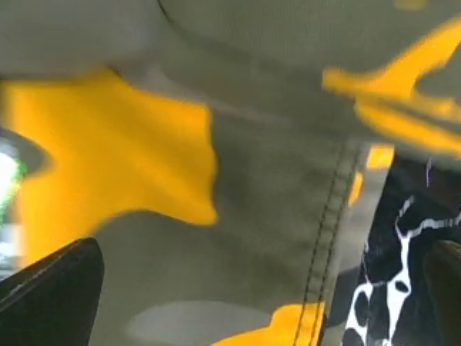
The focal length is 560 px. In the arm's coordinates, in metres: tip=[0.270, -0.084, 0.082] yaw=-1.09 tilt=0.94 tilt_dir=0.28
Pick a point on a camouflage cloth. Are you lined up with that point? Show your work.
Camouflage cloth: at (283, 5)
Going straight down, the gripper lands at: (234, 249)
Gap right in the image ≈ -0.002 m
Gap up in the image ≈ 0.062 m
Image right, in the arm's axes = (cos(yaw), sin(yaw)) = (cos(-1.09), sin(-1.09)) = (0.462, -0.887)
Image up, in the arm's axes = (-sin(yaw), cos(yaw)) = (0.887, 0.462)
Move = gap right × image right + gap up × image up = -0.002 × (0.462, -0.887) + 0.062 × (0.887, 0.462) = (0.054, 0.030) m
Goal = tip + move = (0.270, -0.084) + (0.054, 0.030) = (0.324, -0.054) m
Length of the move = √(0.054² + 0.030²) = 0.062 m
Lined up (within 0.02 m)? 0.062 ≥ 0.02, so no
